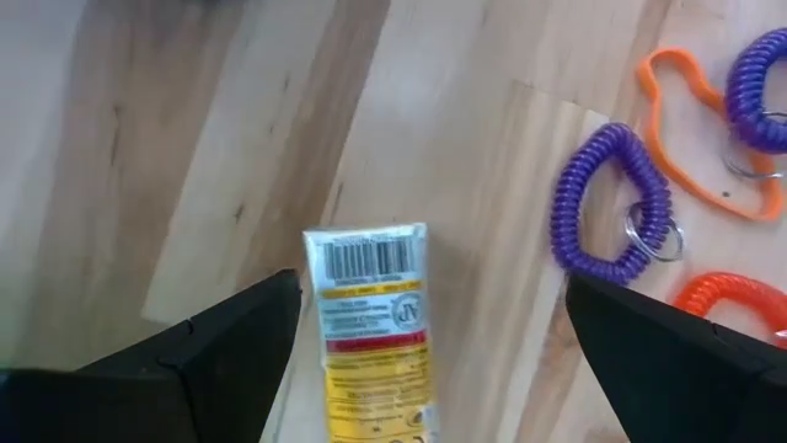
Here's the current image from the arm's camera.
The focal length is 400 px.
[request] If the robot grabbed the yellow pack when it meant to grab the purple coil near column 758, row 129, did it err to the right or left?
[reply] Left.
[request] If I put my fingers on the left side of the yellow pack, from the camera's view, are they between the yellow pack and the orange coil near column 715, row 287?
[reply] No.
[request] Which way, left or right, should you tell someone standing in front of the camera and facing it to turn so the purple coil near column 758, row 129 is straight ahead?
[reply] Left.
